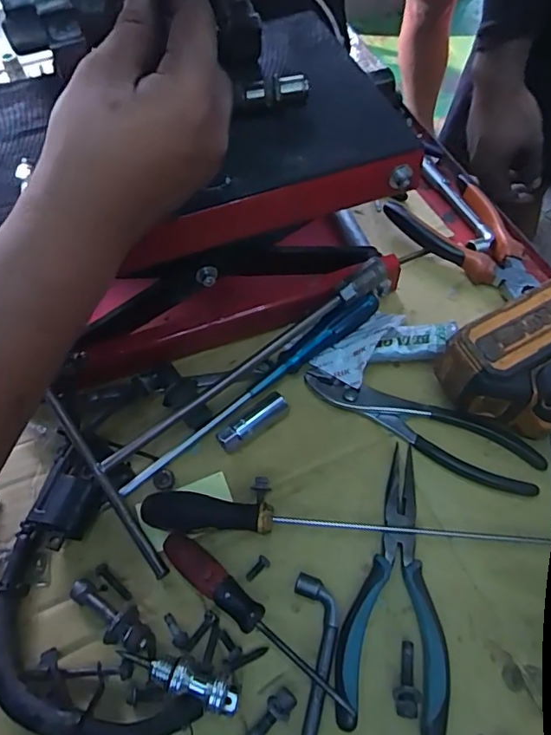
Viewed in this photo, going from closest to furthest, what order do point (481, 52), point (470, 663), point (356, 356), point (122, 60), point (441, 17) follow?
1. point (122, 60)
2. point (470, 663)
3. point (356, 356)
4. point (481, 52)
5. point (441, 17)

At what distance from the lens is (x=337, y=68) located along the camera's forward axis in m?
0.433

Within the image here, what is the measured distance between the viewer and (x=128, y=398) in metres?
0.444

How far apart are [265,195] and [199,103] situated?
0.375 feet

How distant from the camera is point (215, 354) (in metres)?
0.478

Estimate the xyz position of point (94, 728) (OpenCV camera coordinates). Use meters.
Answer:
(-0.110, 0.220, 0.315)

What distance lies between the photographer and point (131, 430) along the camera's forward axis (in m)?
0.442

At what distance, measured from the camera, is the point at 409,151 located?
1.200 ft

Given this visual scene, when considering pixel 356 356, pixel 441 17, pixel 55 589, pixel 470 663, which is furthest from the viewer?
pixel 441 17

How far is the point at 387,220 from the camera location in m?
0.542

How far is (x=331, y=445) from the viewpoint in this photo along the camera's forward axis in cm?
42.8

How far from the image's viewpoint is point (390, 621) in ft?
1.188

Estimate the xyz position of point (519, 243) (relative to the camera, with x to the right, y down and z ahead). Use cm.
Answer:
(23.8, -12.1, 50.9)

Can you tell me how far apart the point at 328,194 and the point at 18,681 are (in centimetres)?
38.4

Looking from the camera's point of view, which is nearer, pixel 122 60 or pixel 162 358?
pixel 122 60

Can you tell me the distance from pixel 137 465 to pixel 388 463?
0.204m

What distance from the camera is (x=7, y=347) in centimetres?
25.2

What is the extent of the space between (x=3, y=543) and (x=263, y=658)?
0.216 m

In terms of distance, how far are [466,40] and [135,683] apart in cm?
225.3

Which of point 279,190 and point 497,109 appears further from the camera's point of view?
point 497,109

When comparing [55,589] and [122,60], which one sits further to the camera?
[55,589]

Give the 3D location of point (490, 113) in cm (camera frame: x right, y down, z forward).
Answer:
(24.1, -28.5, 58.5)

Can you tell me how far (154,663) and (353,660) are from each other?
0.130 meters
